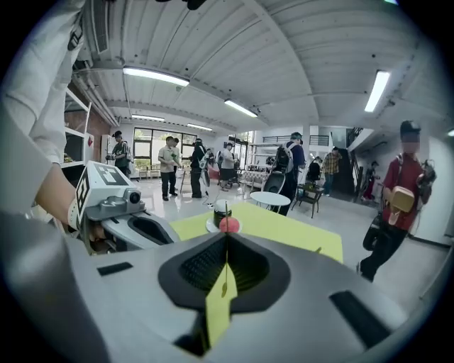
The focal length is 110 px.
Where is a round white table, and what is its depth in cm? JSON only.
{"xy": [276, 199], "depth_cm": 115.3}
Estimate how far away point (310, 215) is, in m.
1.884
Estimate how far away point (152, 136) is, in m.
3.865
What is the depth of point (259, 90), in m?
1.783
